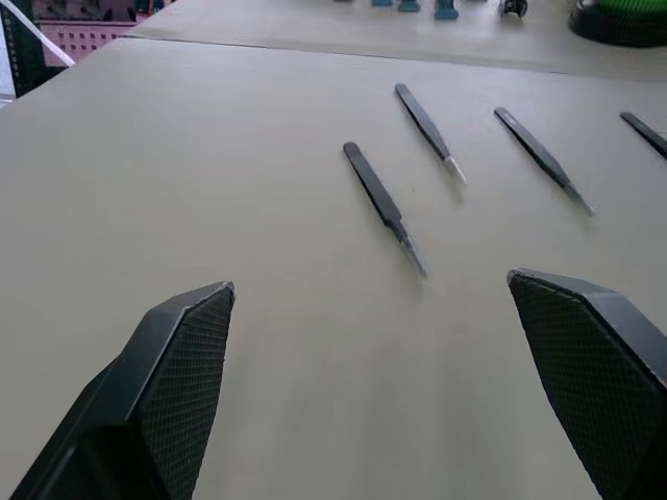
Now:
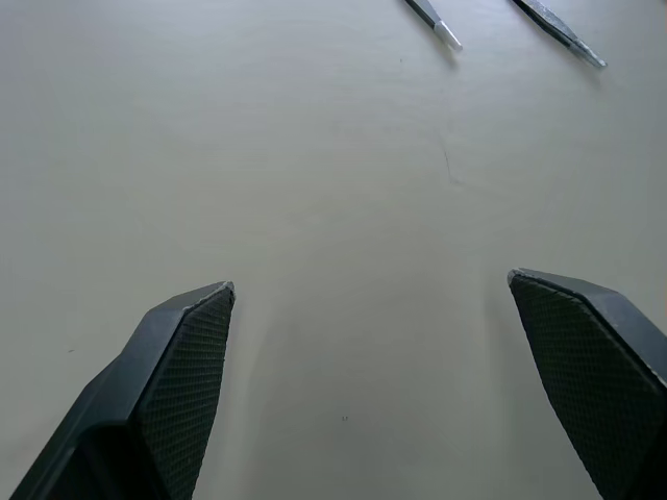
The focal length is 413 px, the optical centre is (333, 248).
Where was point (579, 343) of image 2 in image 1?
on the gripper
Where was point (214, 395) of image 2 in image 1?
on the gripper
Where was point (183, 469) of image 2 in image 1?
on the gripper
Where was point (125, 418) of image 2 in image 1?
on the gripper
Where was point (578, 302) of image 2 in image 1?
on the gripper
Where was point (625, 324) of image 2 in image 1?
on the gripper
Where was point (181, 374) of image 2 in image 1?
on the gripper
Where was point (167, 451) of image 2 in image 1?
on the gripper
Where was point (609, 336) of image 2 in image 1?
on the gripper
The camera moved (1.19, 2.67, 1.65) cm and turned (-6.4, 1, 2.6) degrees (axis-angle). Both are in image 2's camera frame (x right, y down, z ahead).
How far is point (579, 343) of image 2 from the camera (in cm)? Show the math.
In image 1: it moves with the camera, so can't triangulate
Depth: about 7.2 cm
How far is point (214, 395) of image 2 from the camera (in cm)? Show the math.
In image 1: it moves with the camera, so can't triangulate
Depth: about 8.4 cm
